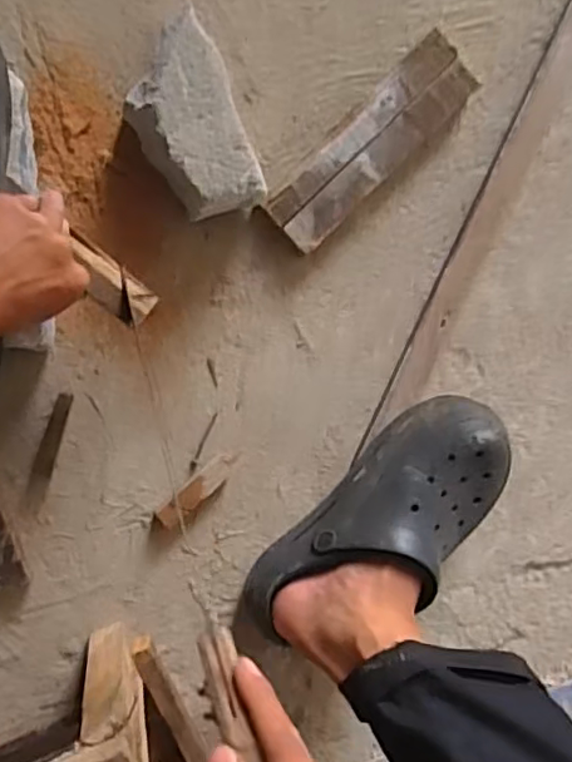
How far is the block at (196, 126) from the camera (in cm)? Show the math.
Edges: (174, 17), (242, 210)
Actual size: about 16.7 cm
Size in the image = sqrt((242 - 174)^2 + (210 - 17)^2) = 205 px
Focal length: about 710 px
Depth = focal length * actual size / size in the image = 710 * 16.7 / 205 = 57.8 cm
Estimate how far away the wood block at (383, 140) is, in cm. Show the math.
Edges: (461, 58), (284, 234)
Actual size: about 21.6 cm
Size in the image = sqrt((461 - 284)^2 + (234 - 58)^2) = 250 px
Depth = focal length * actual size / size in the image = 710 * 21.6 / 250 = 61.3 cm
